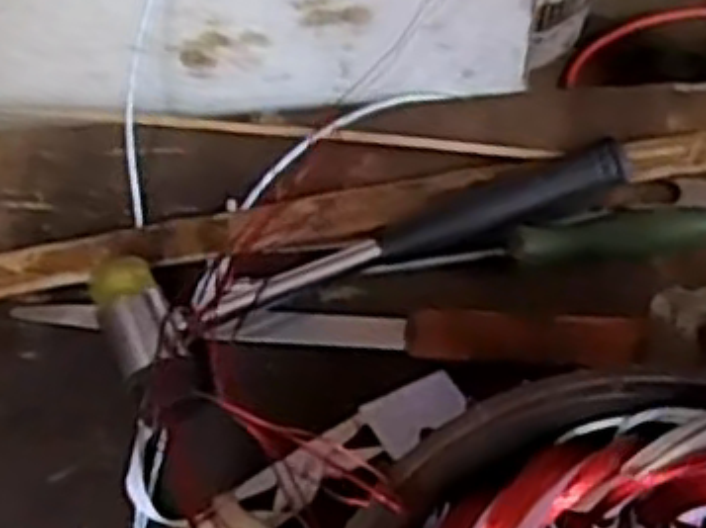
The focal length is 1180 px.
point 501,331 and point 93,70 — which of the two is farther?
point 93,70

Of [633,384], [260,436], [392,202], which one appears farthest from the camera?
[392,202]

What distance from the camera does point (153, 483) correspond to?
1.702 ft

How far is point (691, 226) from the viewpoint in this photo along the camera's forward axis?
0.576 metres

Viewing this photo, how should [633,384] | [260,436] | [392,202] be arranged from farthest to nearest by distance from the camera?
[392,202] > [260,436] > [633,384]

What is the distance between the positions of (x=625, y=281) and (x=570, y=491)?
0.829 ft

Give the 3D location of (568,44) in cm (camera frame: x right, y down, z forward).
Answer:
(28.0, -28.5, 155.0)

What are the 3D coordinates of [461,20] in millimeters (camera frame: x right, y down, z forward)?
(55, -124, 607)

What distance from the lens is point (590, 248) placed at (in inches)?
22.60

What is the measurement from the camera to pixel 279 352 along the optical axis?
1.838 feet

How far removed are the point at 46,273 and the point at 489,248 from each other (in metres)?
0.218

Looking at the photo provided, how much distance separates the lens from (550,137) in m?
0.617

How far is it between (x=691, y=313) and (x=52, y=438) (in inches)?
12.29

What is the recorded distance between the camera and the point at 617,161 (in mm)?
591

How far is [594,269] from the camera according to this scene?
0.570 m

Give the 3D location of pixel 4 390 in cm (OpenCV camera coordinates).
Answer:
(-16.6, 6.0, 55.4)

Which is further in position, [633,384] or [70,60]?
[70,60]

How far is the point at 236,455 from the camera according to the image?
0.530m

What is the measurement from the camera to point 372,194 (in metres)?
0.599

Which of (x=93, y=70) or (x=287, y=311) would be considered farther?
(x=93, y=70)

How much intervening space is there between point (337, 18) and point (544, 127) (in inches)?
4.80

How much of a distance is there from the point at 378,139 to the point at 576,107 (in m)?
0.105

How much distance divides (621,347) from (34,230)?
29.8 cm
